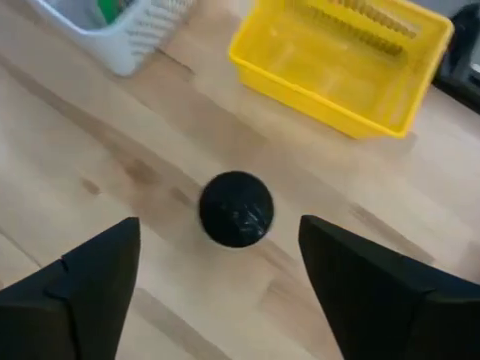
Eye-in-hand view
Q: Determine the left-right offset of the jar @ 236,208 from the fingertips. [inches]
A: 0.4 inches right to line up with the jar @ 236,208.
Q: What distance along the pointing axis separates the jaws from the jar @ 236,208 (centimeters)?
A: That'd be 6.9 centimeters.
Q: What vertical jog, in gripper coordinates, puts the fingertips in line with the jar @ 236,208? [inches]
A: The gripper's vertical error to the jar @ 236,208, expressed in its own frame, is 0.9 inches down.
